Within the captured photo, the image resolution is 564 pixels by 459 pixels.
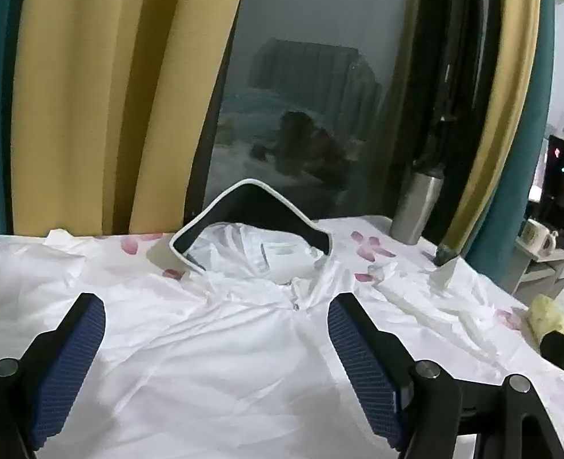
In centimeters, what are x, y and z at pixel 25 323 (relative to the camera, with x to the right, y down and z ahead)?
(-24.2, 9.8, 26.8)

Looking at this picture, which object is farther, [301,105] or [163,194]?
[301,105]

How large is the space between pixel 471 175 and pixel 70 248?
1.05m

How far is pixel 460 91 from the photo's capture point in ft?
3.22

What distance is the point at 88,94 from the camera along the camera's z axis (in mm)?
325

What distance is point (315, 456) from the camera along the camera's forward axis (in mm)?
245

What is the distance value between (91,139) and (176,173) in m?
0.13

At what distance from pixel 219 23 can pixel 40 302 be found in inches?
14.90

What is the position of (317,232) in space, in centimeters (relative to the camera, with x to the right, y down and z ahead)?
(5.6, 0.5, 55.3)

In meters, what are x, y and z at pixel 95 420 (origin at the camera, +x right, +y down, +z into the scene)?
(-0.134, 0.151, 0.214)

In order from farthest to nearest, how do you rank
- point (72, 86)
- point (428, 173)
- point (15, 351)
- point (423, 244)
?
point (423, 244) > point (428, 173) > point (72, 86) > point (15, 351)

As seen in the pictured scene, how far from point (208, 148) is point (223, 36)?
21.7 centimetres

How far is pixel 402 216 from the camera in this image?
0.69 metres

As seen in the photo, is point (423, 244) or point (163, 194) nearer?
point (163, 194)

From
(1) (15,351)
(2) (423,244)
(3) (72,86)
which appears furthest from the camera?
(2) (423,244)

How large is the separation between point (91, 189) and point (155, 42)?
20.9cm

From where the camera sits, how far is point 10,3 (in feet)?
0.86

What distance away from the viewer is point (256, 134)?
863 millimetres

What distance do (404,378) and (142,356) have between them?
27.5 centimetres

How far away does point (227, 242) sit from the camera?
52.2 cm

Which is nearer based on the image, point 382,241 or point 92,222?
point 92,222

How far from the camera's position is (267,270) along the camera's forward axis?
49.7 cm

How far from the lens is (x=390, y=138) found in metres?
1.20
